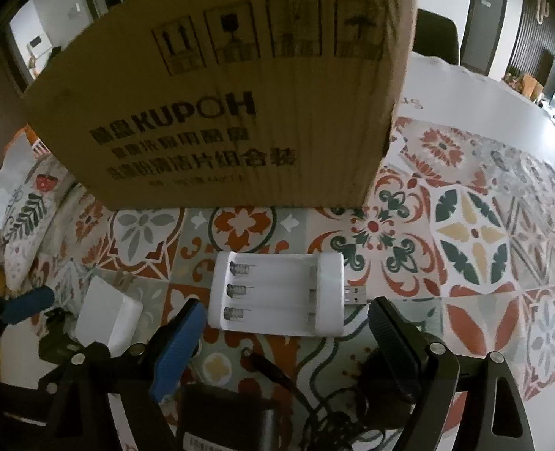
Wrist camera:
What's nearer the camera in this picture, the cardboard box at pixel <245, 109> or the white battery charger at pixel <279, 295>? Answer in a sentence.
That's the cardboard box.
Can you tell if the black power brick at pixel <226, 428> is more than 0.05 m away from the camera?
yes
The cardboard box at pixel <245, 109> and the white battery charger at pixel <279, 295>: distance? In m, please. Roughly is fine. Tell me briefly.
0.10 m
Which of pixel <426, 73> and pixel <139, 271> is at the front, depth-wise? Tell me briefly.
Should be pixel <139, 271>.
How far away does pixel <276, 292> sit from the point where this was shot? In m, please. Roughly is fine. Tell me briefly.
Depth: 0.13 m.
